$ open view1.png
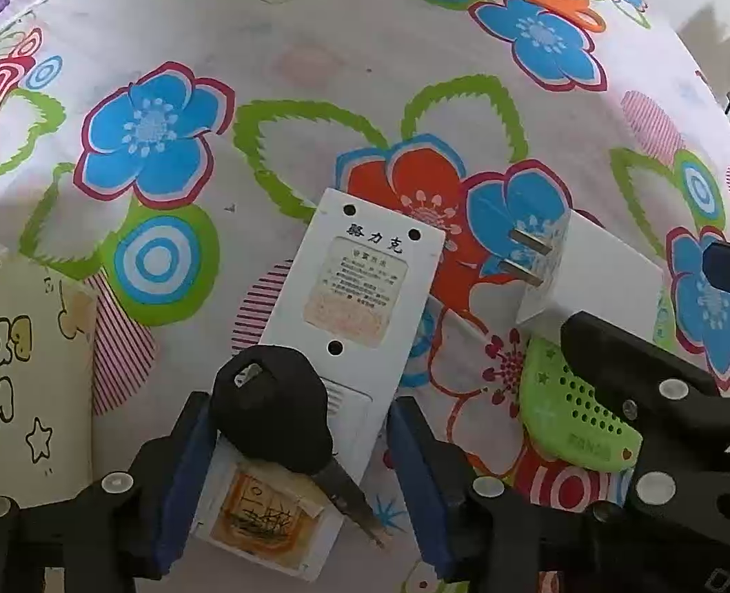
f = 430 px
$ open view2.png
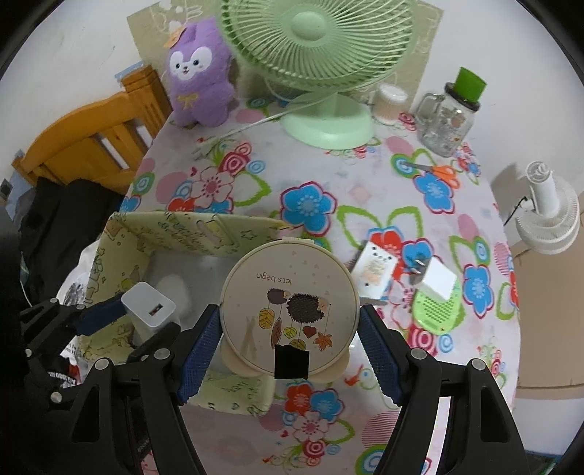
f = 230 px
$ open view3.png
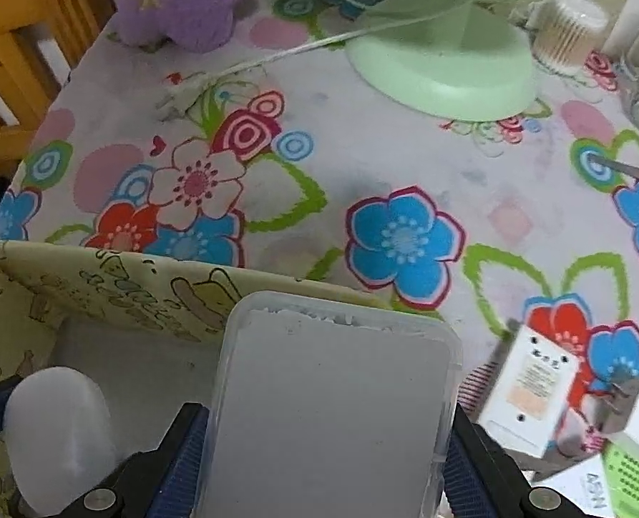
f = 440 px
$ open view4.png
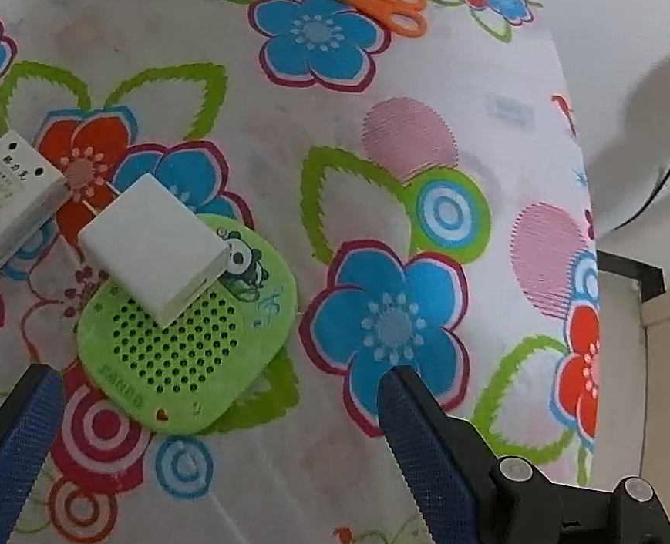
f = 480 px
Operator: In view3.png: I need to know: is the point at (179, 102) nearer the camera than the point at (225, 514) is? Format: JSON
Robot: {"value": false}
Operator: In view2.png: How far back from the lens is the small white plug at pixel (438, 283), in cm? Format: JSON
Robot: {"value_cm": 22.2}
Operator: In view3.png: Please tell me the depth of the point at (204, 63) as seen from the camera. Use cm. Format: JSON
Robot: {"value_cm": 36.1}
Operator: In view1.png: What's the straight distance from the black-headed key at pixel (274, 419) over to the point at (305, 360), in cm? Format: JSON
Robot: {"value_cm": 1.9}
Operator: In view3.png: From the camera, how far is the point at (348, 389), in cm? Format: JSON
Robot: {"value_cm": 9.7}
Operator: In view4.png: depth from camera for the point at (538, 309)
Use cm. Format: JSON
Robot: {"value_cm": 23.1}
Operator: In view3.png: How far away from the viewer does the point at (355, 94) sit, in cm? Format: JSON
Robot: {"value_cm": 33.6}
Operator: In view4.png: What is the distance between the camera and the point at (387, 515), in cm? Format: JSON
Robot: {"value_cm": 18.5}
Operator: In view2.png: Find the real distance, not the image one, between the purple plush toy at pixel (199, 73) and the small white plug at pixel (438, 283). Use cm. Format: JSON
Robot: {"value_cm": 47.8}
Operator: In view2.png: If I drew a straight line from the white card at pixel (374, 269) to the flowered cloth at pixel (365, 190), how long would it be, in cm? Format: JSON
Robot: {"value_cm": 12.7}
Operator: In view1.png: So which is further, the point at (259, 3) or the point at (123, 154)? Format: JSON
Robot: {"value": "point at (259, 3)"}
